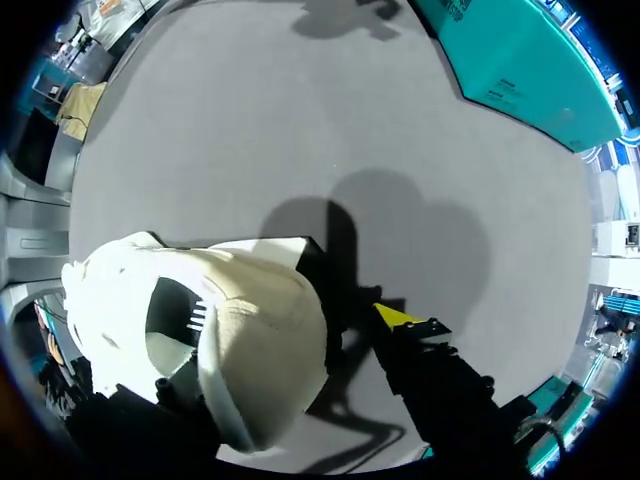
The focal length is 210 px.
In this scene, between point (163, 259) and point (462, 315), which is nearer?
point (163, 259)

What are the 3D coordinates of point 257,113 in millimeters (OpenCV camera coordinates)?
(-57, -100, 155)

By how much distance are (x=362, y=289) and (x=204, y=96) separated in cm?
23.3

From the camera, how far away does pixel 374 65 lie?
6.06 inches

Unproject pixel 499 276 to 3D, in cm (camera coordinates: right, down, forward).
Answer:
(16.1, 4.2, 14.3)

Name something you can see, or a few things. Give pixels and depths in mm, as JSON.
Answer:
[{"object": "shoe", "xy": [230, 330], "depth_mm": 49}, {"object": "heel collar", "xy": [291, 319], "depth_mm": 67}]

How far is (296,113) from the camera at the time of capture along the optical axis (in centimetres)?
15.4

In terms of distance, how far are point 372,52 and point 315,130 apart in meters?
0.117

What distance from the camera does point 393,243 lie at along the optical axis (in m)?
0.148

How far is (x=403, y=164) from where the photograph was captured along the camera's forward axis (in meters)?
0.150

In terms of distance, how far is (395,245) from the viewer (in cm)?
14.8

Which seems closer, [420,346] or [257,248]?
[420,346]

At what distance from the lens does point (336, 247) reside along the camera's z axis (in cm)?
14.9

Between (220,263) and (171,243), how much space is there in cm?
12.0

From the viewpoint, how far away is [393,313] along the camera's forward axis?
9.4 centimetres

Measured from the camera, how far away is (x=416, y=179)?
14.9cm

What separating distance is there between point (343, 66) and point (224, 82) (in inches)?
4.68
